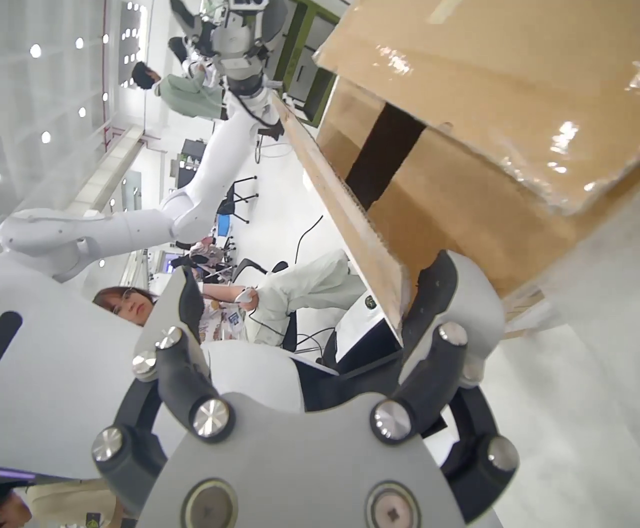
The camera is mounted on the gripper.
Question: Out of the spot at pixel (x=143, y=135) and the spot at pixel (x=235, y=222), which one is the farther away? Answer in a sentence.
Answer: Measured from the camera, the farther of the spot at pixel (x=143, y=135) and the spot at pixel (x=235, y=222) is the spot at pixel (x=143, y=135).

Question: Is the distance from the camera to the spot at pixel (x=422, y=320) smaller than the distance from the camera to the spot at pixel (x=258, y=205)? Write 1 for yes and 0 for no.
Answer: 1

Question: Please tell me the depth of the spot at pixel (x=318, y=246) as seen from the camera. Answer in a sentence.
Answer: The spot at pixel (x=318, y=246) appears at a camera distance of 1.84 metres.

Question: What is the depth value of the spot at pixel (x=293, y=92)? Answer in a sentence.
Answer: Seen from the camera, the spot at pixel (x=293, y=92) lies at a depth of 1.78 metres.

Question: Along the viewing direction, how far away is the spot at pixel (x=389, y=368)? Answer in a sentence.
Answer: The distance between the lens and the spot at pixel (x=389, y=368) is 0.74 metres.

